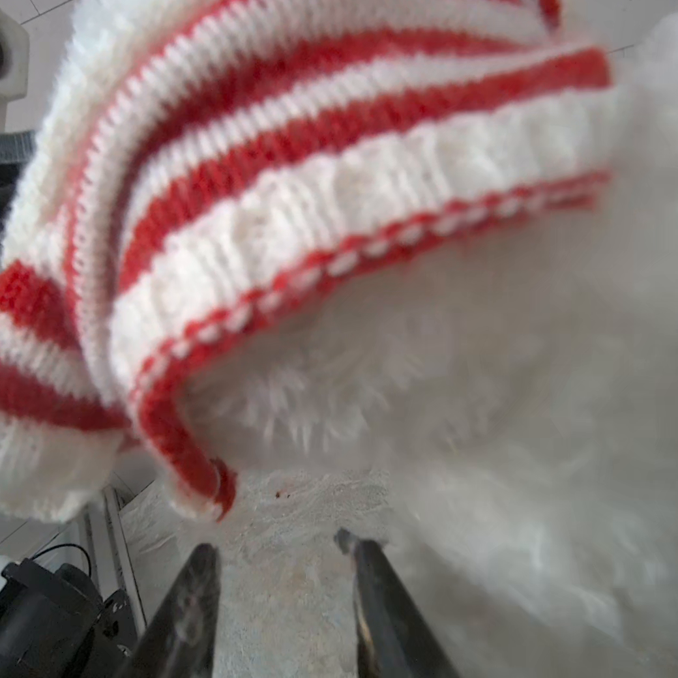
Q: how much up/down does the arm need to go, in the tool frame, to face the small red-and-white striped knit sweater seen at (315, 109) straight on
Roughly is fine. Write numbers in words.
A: Eight centimetres up
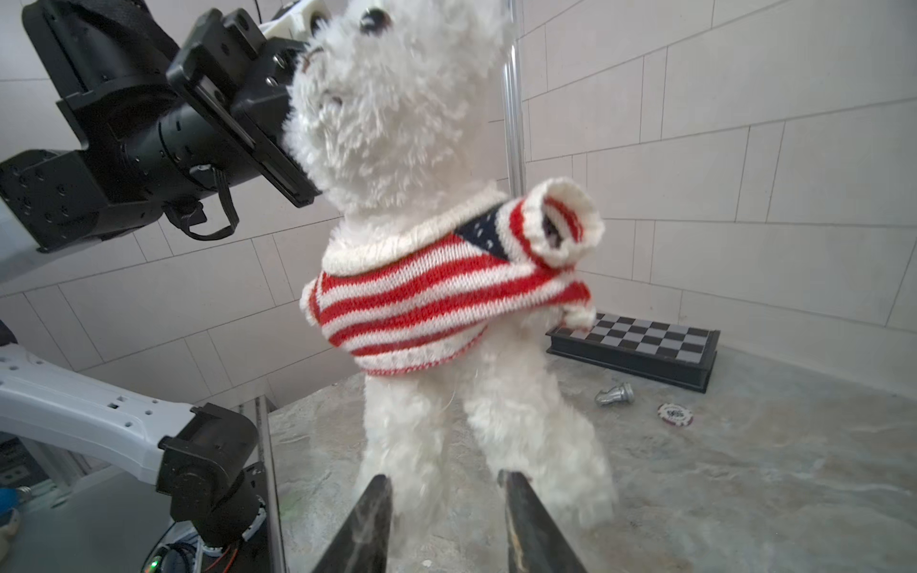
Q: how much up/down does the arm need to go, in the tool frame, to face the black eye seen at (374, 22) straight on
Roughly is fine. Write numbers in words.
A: Thirteen centimetres up
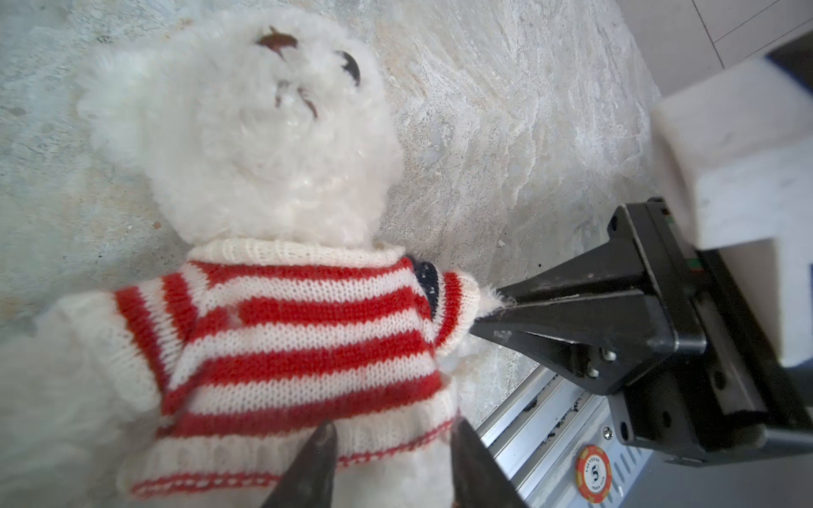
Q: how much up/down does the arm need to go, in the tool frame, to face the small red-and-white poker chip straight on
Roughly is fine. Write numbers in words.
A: Sixteen centimetres down
